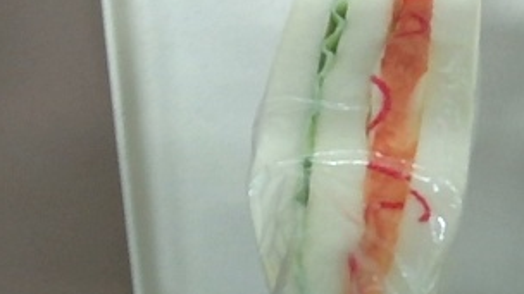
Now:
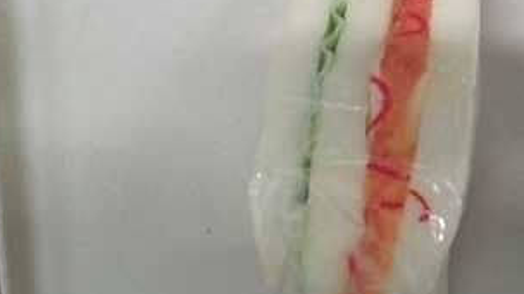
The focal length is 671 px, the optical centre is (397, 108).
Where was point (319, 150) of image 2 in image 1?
moved
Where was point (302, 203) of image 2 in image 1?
moved
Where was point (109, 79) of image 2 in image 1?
[215, 53]
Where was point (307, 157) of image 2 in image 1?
moved
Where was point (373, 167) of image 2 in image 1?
moved
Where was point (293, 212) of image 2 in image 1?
moved
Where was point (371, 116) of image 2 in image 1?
moved
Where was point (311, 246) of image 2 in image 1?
moved
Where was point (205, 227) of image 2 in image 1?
hidden
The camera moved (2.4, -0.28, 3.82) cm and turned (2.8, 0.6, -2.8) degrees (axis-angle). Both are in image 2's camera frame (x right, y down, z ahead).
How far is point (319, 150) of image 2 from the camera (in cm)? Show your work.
Match in image 1: it moved, so can't triangulate
Estimated depth ≈ 14.6 cm
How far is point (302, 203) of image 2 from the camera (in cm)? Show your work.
Match in image 1: it moved, so can't triangulate
Estimated depth ≈ 14.0 cm
